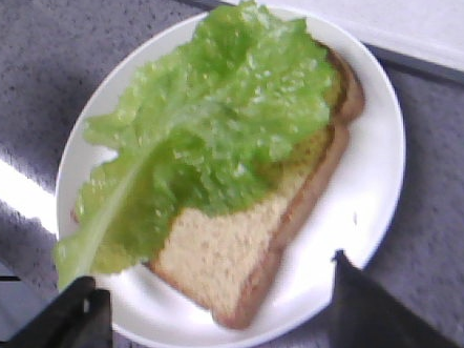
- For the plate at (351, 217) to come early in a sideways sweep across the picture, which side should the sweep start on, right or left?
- right
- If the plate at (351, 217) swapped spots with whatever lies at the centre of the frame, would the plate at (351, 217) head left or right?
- left
